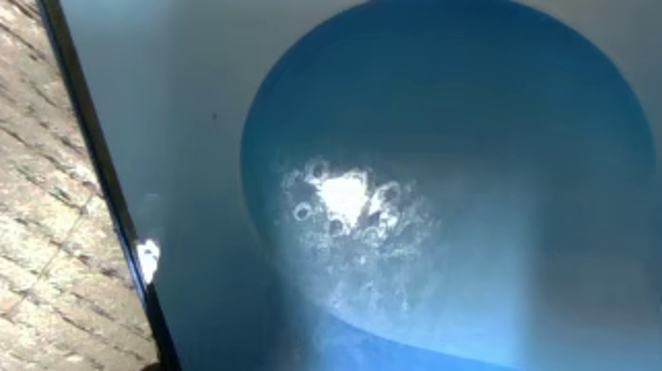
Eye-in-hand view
From where the camera stands, is the point at [48, 339] or the point at [211, 132] closer? Use a full sentence.

In this photo, of the point at [48, 339] and the point at [211, 132], the one closer to the camera is the point at [211, 132].

How much distance separates the camera from the point at [5, 217]? Report lengths in metres. Use a full sentence.

The range from the camera to the point at [5, 217] is 0.090 metres.

The point at [11, 316] or the point at [553, 75], farther from camera? Use a full sentence.

Comparing the point at [11, 316] with the point at [553, 75], the object at greater depth is the point at [11, 316].

Depth of the point at [648, 332] from the viewer? Report lengths in metres. Use a full sentence.

The camera sees the point at [648, 332] at a depth of 0.080 metres.

Does the point at [306, 287] sit beyond the 0.05 metres mark from the camera?

Yes.

How far is it from the point at [306, 287] over to the point at [211, 132]? Report lengths in metres. Use a full sentence.

A straight line from the point at [306, 287] to the point at [211, 132] would be 0.022 metres long.

